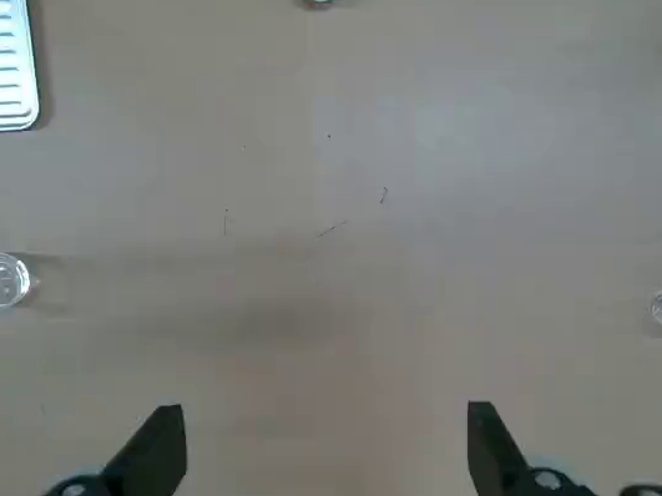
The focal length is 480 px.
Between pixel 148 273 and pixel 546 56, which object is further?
pixel 148 273

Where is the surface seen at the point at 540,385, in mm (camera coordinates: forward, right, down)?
(609, 270, 178)

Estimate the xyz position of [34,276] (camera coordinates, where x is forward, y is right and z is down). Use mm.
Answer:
(633, -377, 35)

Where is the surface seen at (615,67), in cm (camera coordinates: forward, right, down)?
(55.1, 34.0, -21.6)

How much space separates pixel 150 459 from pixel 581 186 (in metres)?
0.587

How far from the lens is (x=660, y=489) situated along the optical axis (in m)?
0.091

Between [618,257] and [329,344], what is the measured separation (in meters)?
0.379

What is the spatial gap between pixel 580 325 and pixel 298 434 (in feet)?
1.275

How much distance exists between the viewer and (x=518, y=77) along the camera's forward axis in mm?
560

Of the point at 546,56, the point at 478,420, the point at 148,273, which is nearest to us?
the point at 478,420

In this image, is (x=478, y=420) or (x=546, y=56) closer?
(x=478, y=420)

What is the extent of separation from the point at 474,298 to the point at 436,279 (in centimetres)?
5.3

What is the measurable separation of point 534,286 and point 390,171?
0.755 feet

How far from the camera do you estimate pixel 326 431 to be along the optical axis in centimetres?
63.6

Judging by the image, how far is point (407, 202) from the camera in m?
0.589

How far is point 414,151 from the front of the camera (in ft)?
1.903

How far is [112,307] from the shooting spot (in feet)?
2.073

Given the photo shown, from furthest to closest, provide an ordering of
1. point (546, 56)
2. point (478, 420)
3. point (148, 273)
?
point (148, 273) → point (546, 56) → point (478, 420)

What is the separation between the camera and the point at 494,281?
1.953 ft

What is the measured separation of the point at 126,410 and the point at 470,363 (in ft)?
1.487

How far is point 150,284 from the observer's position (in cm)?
62.4

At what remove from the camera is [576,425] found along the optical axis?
61.3 centimetres

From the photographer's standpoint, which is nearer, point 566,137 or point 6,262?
point 566,137
